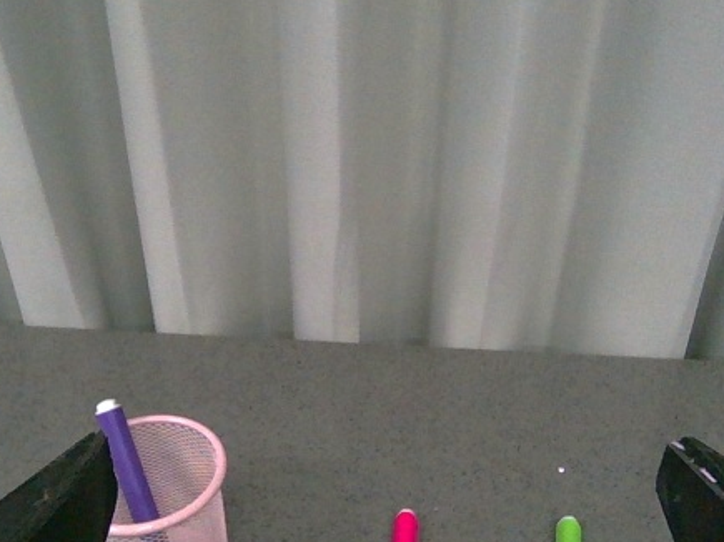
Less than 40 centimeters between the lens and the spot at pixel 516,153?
no
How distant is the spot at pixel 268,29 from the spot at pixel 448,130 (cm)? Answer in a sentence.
From the spot at pixel 448,130 to the spot at pixel 268,29 it is 17.6 centimeters.
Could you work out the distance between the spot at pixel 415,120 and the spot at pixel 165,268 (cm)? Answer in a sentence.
The segment joining the spot at pixel 415,120 and the spot at pixel 165,268 has a length of 27.0 centimeters.
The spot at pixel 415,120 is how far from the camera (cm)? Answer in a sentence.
The depth of the spot at pixel 415,120 is 60.0 centimeters.
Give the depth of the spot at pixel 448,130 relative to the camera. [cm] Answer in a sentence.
The distance from the camera to the spot at pixel 448,130 comes out to 58.7 centimeters.
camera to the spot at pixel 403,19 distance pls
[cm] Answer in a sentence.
Relative to the camera, the spot at pixel 403,19 sits at a depth of 55.5 centimeters.
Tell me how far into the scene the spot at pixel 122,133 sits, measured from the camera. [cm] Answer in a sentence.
The spot at pixel 122,133 has a depth from the camera of 61.4 centimeters.
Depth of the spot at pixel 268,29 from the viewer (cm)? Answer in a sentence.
The spot at pixel 268,29 sits 56.6 centimeters from the camera.
